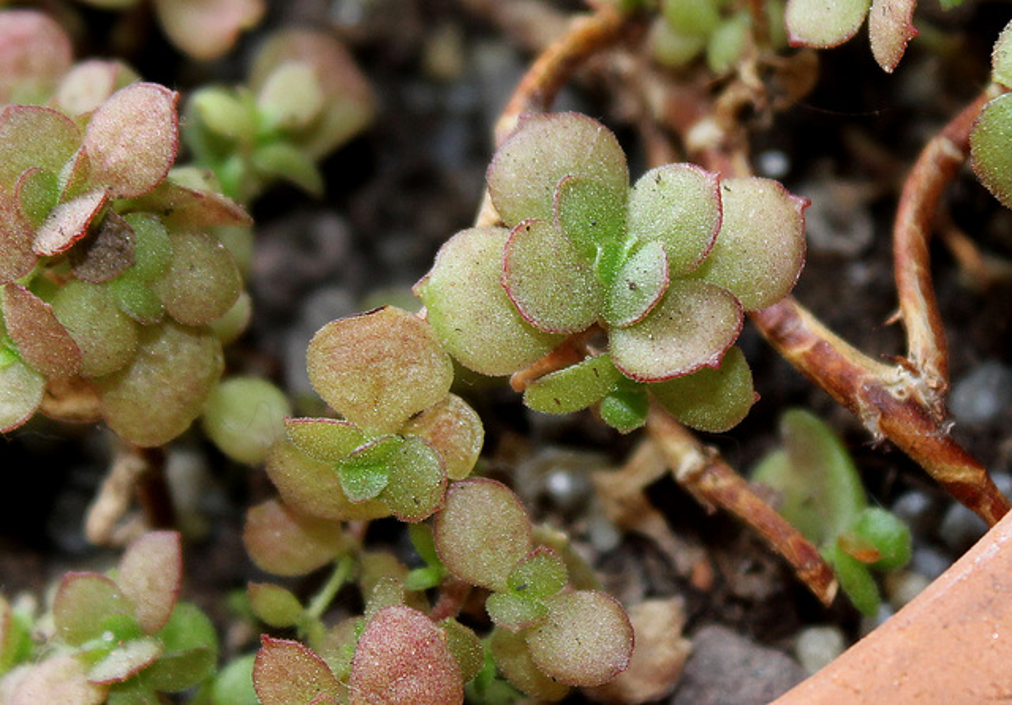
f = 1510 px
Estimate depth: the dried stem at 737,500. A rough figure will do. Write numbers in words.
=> Eleven centimetres.
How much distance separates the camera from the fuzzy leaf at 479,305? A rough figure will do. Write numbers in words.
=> Ten centimetres.
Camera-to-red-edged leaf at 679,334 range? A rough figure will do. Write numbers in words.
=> Ten centimetres.
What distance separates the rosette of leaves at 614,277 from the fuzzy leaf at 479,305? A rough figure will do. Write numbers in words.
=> One centimetre.
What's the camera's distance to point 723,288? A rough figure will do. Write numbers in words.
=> Ten centimetres.
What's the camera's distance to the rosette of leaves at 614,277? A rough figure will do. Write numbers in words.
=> Ten centimetres.
